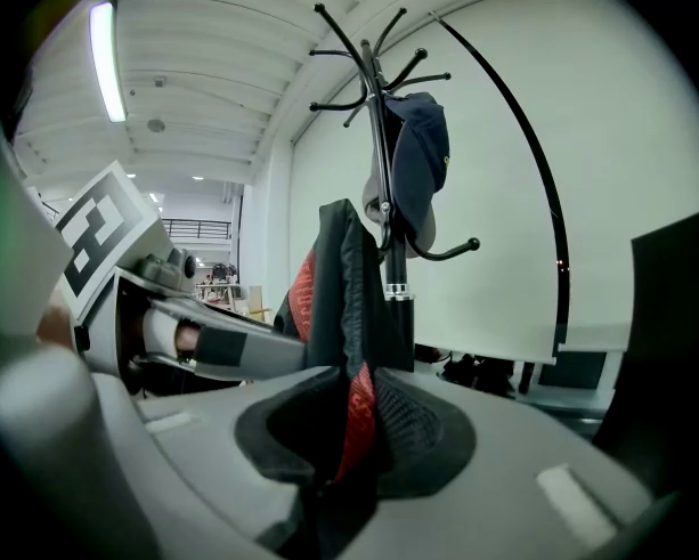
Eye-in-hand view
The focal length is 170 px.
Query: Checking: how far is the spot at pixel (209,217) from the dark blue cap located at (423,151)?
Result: 329.7 inches
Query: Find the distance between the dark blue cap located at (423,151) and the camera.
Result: 6.7 inches
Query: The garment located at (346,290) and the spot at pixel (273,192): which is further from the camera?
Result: The spot at pixel (273,192)
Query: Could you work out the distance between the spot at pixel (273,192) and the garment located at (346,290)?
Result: 70.4 inches
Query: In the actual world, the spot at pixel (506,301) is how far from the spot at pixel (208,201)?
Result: 343.4 inches
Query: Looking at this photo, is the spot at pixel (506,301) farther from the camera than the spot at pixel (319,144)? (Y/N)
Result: N
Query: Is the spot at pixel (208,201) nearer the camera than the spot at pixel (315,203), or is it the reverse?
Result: The spot at pixel (315,203)
